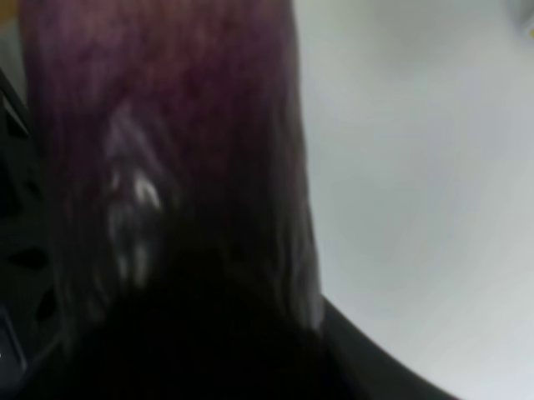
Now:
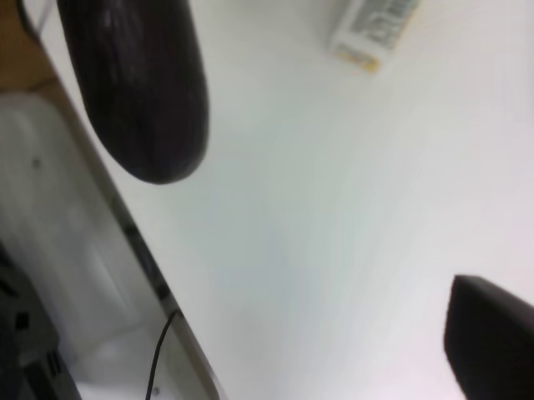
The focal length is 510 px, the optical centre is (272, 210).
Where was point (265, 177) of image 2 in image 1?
[412, 202]
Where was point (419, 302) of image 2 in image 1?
out of view
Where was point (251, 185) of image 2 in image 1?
[388, 207]
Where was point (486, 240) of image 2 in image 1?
out of view
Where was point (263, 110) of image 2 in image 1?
[439, 101]
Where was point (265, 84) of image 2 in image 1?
[456, 61]
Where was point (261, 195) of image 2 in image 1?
[399, 225]
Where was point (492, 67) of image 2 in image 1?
out of view
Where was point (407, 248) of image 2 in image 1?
out of view
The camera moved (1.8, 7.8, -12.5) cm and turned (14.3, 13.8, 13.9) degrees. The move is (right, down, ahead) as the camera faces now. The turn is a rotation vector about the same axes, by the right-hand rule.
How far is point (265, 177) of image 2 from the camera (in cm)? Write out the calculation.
Same point in image 1: (412, 202)
Lens distortion: small
Corrected for the turn = (412, 202) rotated by (-14.3, -13.8, -13.9) degrees = (297, 310)
Parallax in y = 310 - 177 = 133 px
Pixels from centre = 310 - 210 = 100 px
Depth = (focal length · move down - pixels from centre · move ahead) / parallax = (510 · 7.8 - 100 · (-12.5)) / 133 = (3978 - (-1250)) / 133 = 5228 / 133 = 39.3 cm
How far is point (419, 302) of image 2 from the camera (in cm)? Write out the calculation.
Same point in image 1: out of view, so can't triangulate
Estimated depth ≈ 38.5 cm
